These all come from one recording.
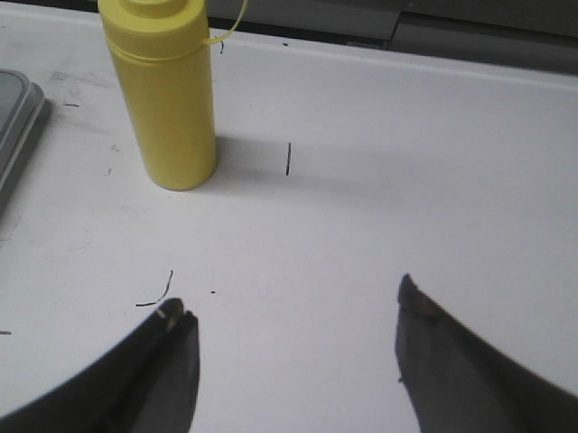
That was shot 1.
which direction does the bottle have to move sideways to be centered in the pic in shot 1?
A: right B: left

A

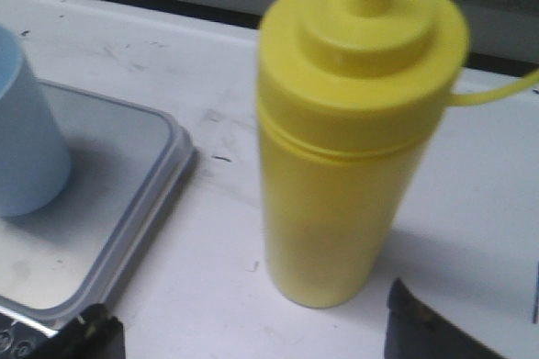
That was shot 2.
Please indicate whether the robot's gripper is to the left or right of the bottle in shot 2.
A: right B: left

B

